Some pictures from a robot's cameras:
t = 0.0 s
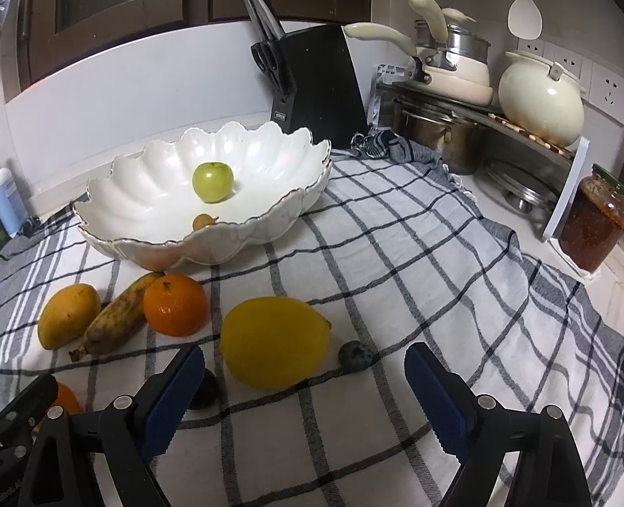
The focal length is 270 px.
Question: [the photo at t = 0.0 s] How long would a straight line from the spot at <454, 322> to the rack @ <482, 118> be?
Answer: 12.3 in

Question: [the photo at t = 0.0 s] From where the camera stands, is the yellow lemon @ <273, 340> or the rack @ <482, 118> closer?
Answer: the yellow lemon

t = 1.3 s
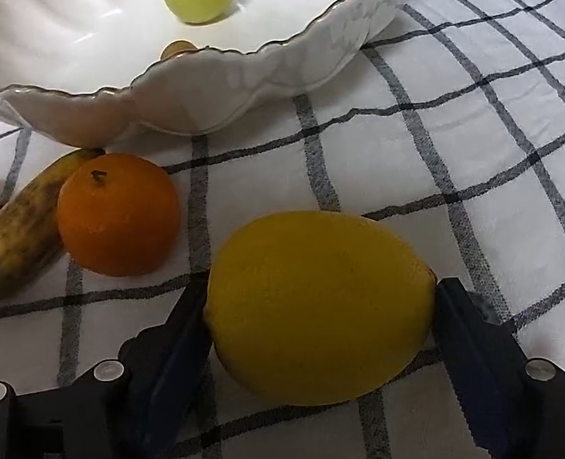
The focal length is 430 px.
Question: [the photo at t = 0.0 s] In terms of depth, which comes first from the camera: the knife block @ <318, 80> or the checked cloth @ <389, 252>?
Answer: the checked cloth

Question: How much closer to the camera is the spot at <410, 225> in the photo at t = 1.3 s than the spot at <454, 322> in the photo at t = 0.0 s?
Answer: 1.3 in

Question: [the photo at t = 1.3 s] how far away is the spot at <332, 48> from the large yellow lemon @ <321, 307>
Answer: 4.1 in

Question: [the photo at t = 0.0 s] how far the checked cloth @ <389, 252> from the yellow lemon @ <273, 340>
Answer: 6.4 in

